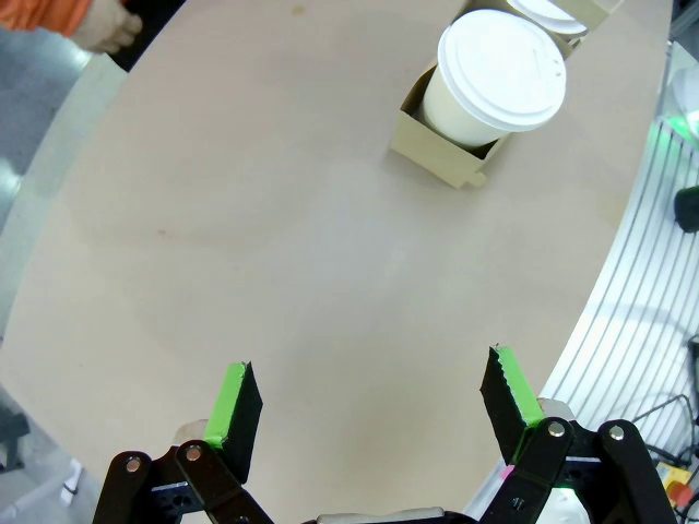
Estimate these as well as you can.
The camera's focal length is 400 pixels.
Prompt: What's the depth of point <497, 247> in this frame? Tell me briefly.
Response: 38.5 cm, roughly.

Prompt: What's the depth of point <202, 451> in this frame? Tell me briefly.
Response: 8.9 cm, roughly.

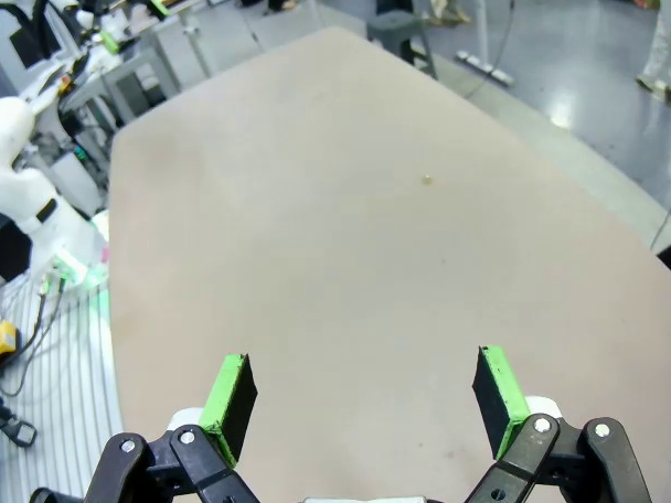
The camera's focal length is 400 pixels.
Prompt: What's the depth of point <585, 62> in this frame? Tell me briefly.
Response: 207.2 cm, roughly.

Prompt: What's the depth of point <67, 41> in this frame? Tell me briefly.
Response: 203.4 cm, roughly.

